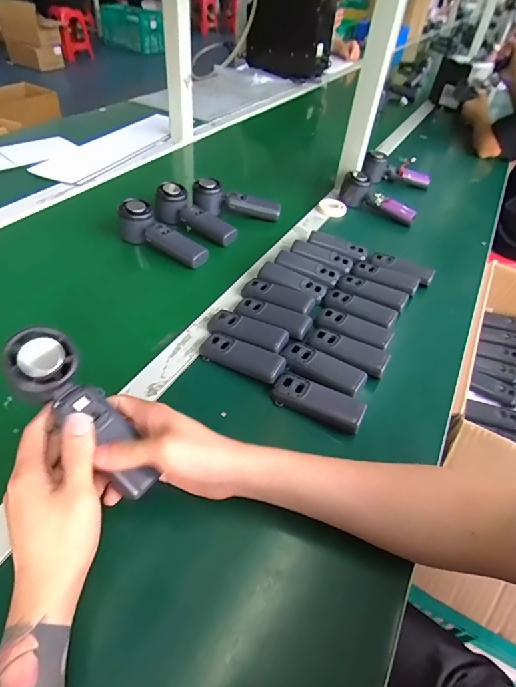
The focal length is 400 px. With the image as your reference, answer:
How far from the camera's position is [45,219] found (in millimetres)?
895

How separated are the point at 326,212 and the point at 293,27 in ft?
3.23

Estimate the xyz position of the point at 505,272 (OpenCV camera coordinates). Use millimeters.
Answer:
(460, -132, 739)

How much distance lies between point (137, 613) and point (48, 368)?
0.733 feet

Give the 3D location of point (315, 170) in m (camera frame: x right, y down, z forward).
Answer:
(0.145, -0.436, 0.999)

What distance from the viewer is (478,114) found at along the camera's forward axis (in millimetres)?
1247

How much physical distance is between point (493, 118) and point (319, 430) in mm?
1734

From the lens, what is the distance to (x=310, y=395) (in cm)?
45.3

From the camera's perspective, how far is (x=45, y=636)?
252 mm

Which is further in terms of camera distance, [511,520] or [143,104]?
[143,104]

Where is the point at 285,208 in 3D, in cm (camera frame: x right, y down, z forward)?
(7.4, -36.1, 105.9)

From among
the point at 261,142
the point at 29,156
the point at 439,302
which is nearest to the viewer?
the point at 439,302

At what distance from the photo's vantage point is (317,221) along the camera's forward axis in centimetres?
77.6

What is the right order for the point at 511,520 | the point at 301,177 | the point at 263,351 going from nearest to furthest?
the point at 511,520
the point at 263,351
the point at 301,177

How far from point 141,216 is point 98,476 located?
44.5cm

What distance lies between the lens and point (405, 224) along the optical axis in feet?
2.60

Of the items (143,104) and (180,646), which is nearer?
(180,646)

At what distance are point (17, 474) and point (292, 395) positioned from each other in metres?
0.27

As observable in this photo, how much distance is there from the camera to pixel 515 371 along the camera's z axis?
67.3 cm

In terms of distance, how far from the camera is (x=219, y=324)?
525mm

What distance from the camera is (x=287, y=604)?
327 millimetres

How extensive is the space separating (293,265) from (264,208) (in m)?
0.17

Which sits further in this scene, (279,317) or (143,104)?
(143,104)
